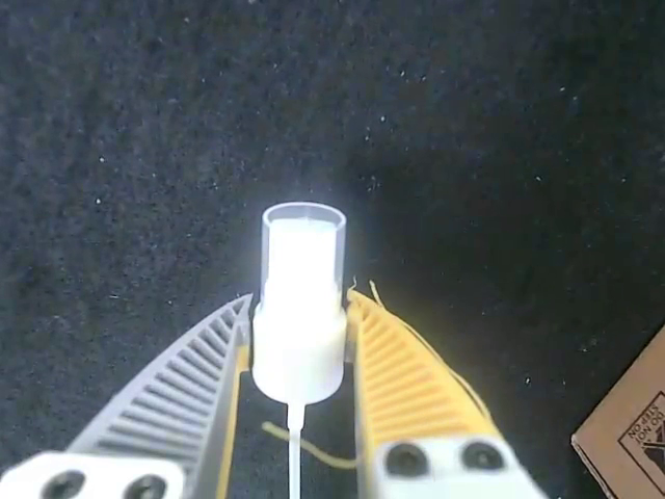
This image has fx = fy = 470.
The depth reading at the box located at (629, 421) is 15.5 centimeters.
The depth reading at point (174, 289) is 14.8 centimeters.
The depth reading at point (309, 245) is 10.7 centimeters.
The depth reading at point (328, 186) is 13.8 centimeters.
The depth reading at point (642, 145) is 13.8 centimeters.
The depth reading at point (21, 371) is 15.7 centimeters.
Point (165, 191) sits 13.7 centimeters from the camera.
